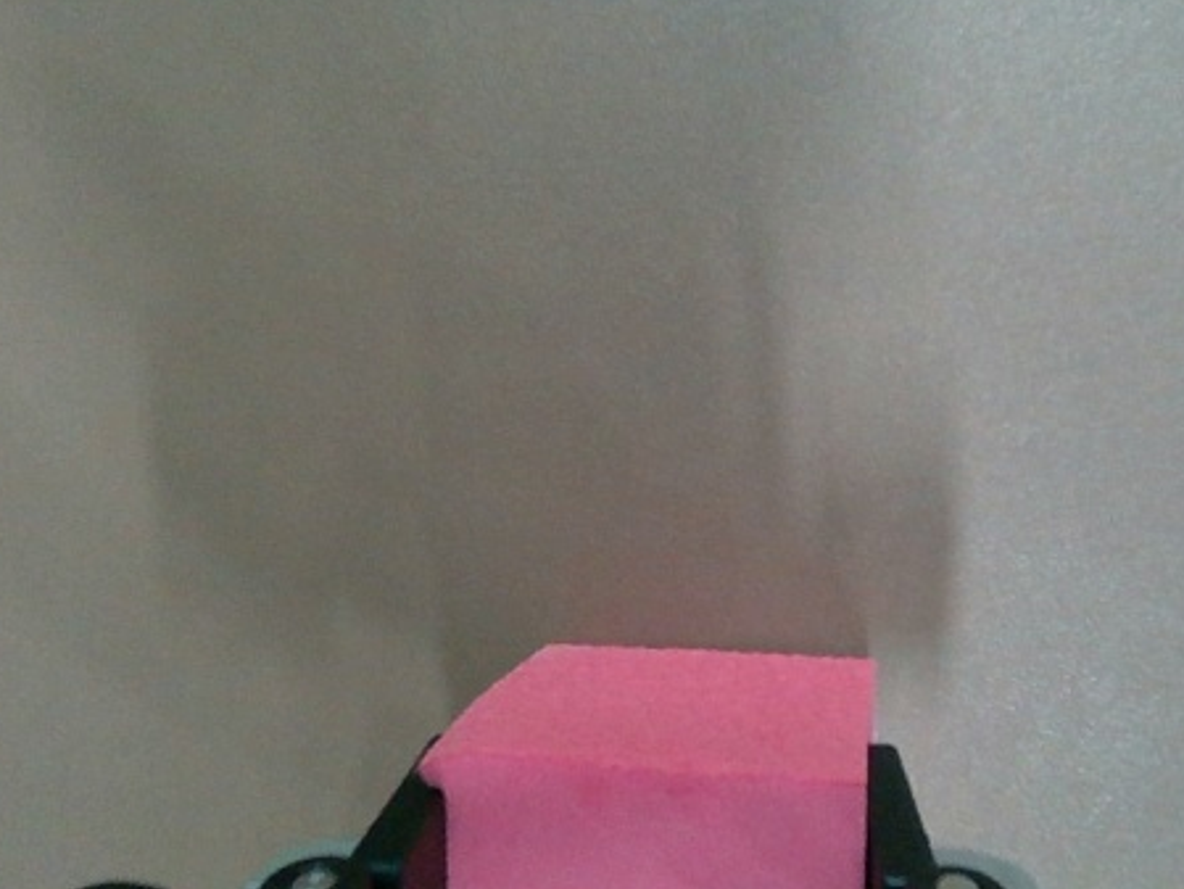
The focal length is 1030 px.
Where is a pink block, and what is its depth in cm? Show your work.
Location: (657, 808)
Edges: (448, 852), (862, 856)
Apparent span = sqrt((862 - 448)^2 + (856 - 852)^2) = 414 px
Real span ≈ 5.4 cm
Depth = focal length * real span / apparent span = 1030 * 5.4 / 414 = 13.4 cm
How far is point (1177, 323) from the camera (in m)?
0.175
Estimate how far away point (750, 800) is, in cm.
13.0
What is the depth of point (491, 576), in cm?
18.8
